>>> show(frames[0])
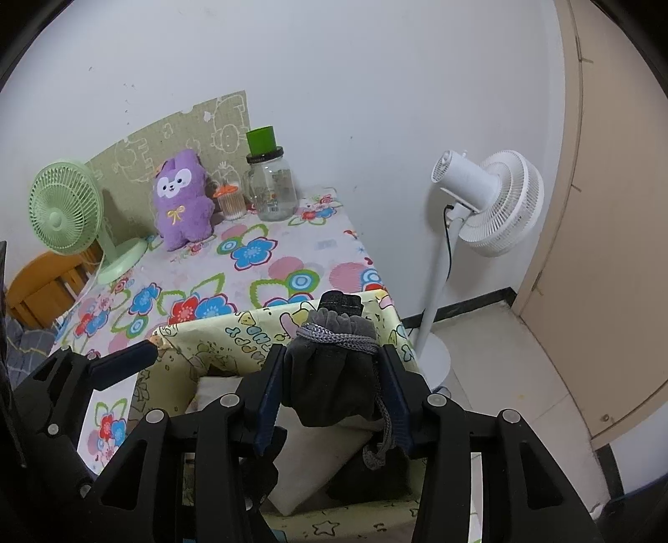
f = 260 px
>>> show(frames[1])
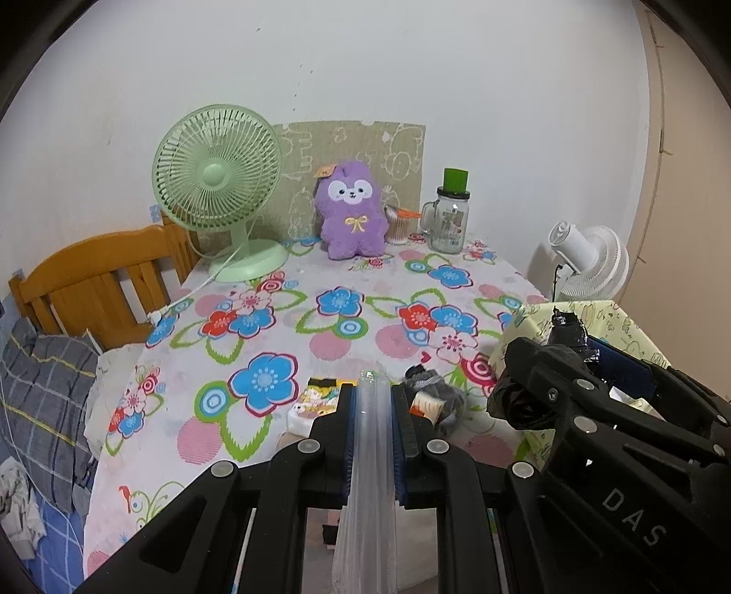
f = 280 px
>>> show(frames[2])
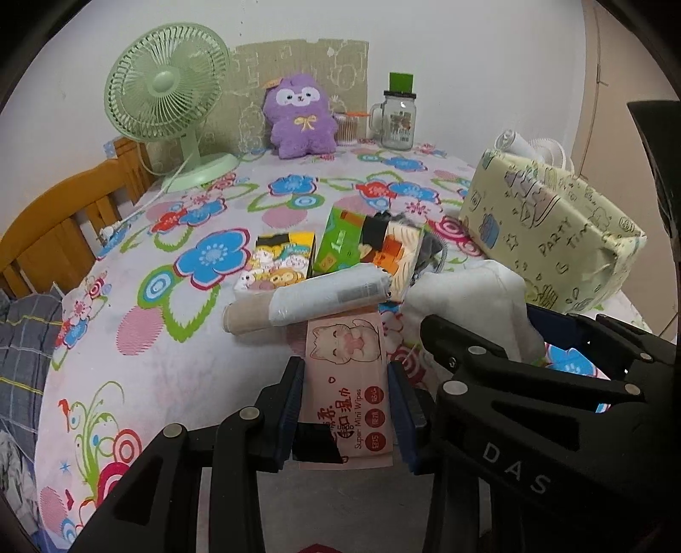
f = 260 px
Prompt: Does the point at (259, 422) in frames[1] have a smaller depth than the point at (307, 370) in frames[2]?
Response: nope

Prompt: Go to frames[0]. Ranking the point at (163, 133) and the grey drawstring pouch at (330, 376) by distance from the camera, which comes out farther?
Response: point at (163, 133)

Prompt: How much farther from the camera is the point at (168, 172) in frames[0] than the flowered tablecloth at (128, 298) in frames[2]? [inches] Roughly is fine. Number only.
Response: 10

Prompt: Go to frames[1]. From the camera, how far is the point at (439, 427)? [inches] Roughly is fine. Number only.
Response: 10

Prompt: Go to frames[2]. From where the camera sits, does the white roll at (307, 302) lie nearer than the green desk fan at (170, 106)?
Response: yep

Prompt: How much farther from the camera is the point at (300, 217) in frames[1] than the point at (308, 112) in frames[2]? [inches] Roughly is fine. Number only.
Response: 8

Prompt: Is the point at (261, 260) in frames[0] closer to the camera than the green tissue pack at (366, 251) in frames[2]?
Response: nope

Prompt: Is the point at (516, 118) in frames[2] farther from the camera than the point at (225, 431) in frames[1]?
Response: yep

